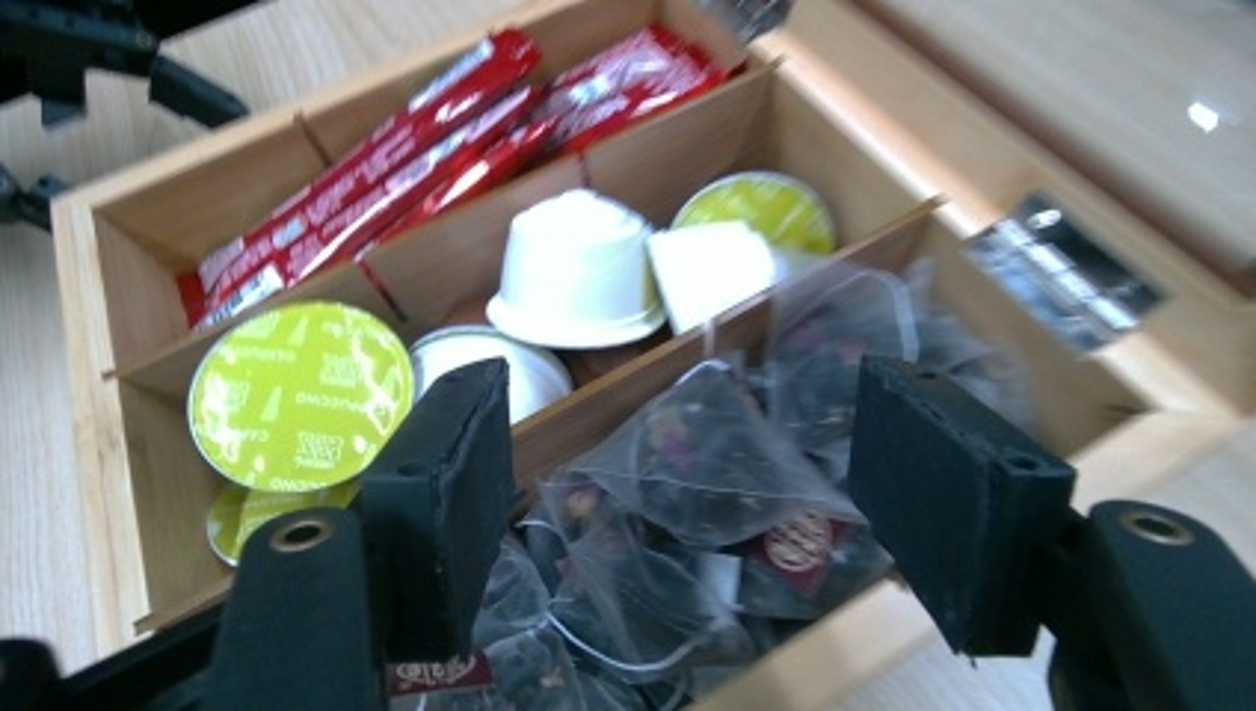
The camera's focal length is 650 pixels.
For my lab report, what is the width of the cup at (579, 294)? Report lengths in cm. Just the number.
3.9

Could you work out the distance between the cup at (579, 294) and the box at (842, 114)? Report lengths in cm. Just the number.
9.3

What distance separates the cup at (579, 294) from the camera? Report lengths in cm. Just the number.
17.1

